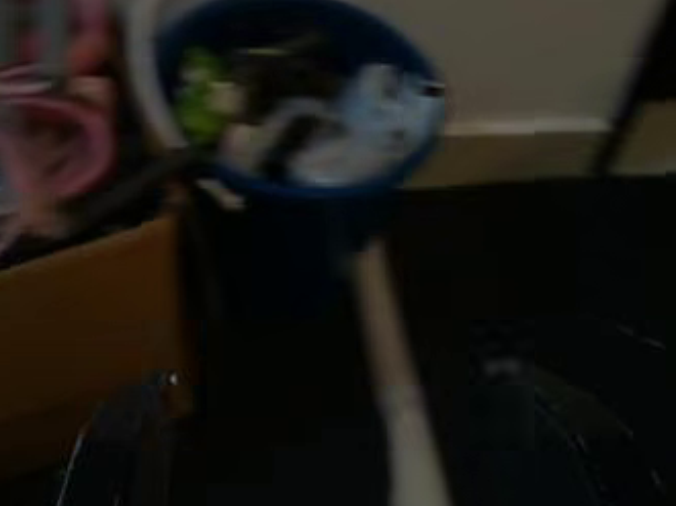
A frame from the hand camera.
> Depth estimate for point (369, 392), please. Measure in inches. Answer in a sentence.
The camera is separated from point (369, 392) by 39 in.
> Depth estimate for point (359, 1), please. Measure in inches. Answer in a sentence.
The camera is separated from point (359, 1) by 39 in.
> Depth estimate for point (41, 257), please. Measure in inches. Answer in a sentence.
The camera is separated from point (41, 257) by 26 in.
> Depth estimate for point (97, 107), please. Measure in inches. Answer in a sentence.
The camera is separated from point (97, 107) by 30 in.
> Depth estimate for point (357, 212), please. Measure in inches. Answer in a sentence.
The camera is separated from point (357, 212) by 34 in.
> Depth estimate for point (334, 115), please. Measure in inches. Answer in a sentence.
The camera is separated from point (334, 115) by 35 in.
